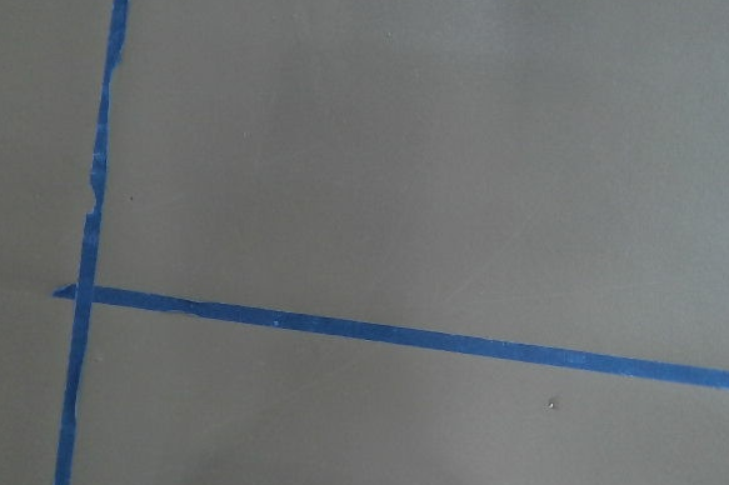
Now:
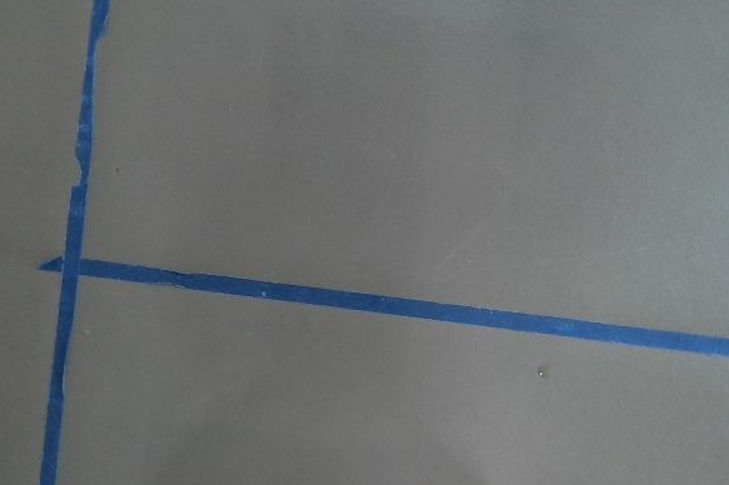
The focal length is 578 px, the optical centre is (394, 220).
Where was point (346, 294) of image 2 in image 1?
[358, 324]
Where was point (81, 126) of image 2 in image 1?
[96, 155]
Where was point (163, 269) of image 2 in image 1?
[176, 297]
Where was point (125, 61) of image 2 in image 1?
[140, 91]
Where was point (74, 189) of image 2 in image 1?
[88, 217]
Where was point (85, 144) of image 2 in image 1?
[100, 172]
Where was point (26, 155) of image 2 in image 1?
[41, 183]
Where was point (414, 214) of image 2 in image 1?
[426, 245]
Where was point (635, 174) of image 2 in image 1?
[647, 208]
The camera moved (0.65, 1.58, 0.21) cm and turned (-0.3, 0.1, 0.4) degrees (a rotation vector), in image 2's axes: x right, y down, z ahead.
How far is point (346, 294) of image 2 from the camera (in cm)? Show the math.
In image 1: (358, 324)
Lens distortion: small
With the camera's turn undone = (358, 324) rotated by (0.3, -0.1, -0.4) degrees = (358, 321)
Shift in y = 321 - 294 = 27 px
Pixels from centre = 321 - 220 = 101 px
Depth = (focal length × move down - pixels from centre × move ahead) / shift = (578 × 1.58 - 101 × 0.21) / 27 = (913.24 - 21.21) / 27 = 892.03 / 27 = 33.0 cm
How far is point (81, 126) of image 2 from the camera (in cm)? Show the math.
In image 1: (96, 155)
Lens distortion: small
With the camera's turn undone = (96, 155) rotated by (0.3, -0.1, -0.4) degrees = (94, 154)
Shift in y = 154 - 126 = 28 px
Pixels from centre = 154 - 220 = -66 px
Depth = (focal length × move down - pixels from centre × move ahead) / shift = (578 × 1.58 - (-66) × 0.21) / 28 = (913.24 - (-13.86)) / 28 = 927.1 / 28 = 33.1 cm
